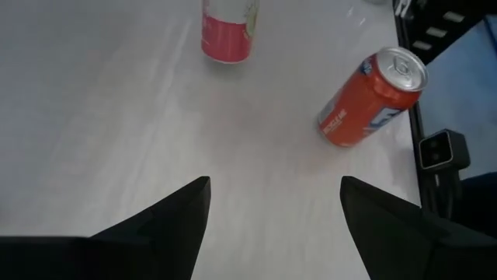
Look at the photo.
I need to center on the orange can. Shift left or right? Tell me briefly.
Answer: It's right for the orange can.
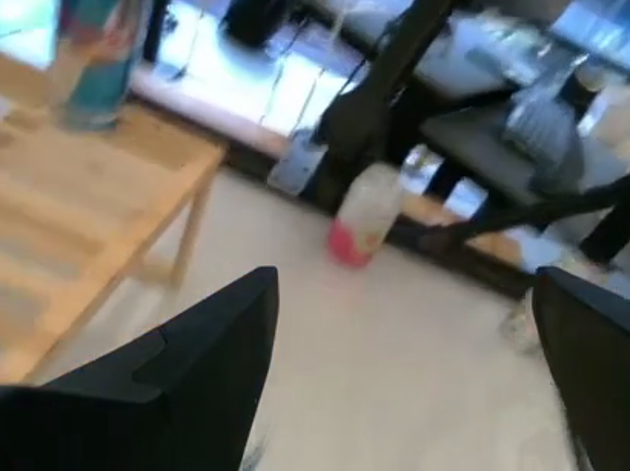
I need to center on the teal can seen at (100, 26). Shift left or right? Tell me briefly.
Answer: It's left for the teal can seen at (100, 26).
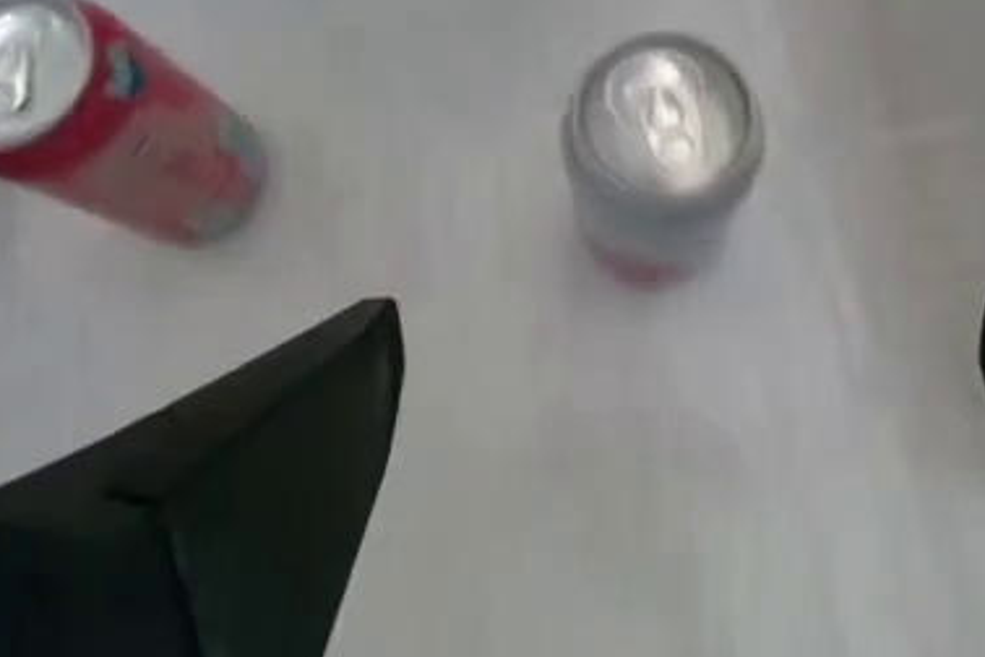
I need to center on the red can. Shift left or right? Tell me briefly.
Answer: It's left for the red can.
